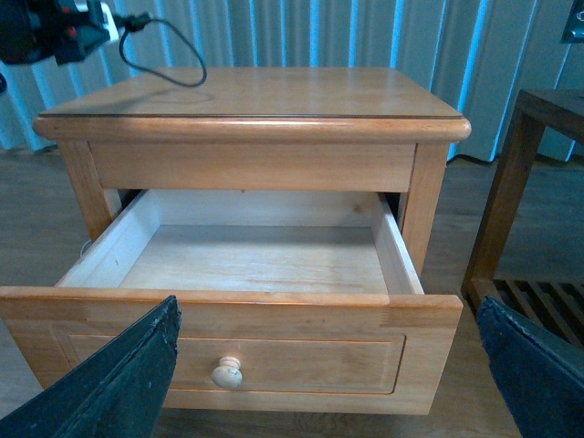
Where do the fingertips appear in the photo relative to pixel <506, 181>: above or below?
Below

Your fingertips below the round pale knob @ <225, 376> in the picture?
Nope

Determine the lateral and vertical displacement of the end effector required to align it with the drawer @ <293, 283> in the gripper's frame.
0.8 centimetres to the left, 22.7 centimetres down

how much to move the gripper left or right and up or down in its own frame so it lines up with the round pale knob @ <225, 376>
6.3 centimetres to the left, 18.7 centimetres down

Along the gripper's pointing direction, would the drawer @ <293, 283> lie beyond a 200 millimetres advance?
Yep

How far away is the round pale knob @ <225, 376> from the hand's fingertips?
23.0 centimetres

